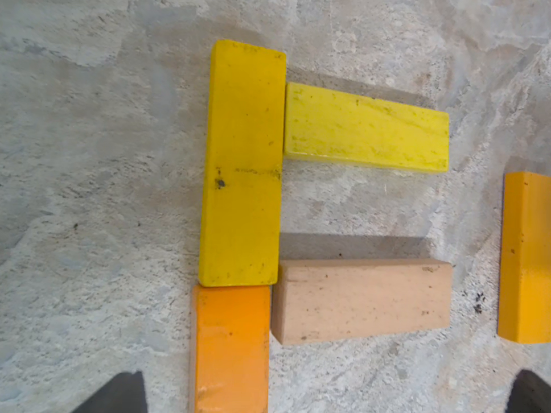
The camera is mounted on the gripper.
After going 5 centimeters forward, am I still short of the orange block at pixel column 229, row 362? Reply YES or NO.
NO.
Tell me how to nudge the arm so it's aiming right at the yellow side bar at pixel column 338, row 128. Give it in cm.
Right by 0.6 centimeters and up by 2.7 centimeters.
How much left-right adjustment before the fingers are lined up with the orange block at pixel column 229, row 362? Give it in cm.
Left by 3.6 centimeters.
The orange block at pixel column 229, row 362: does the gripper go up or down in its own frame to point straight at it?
Down.
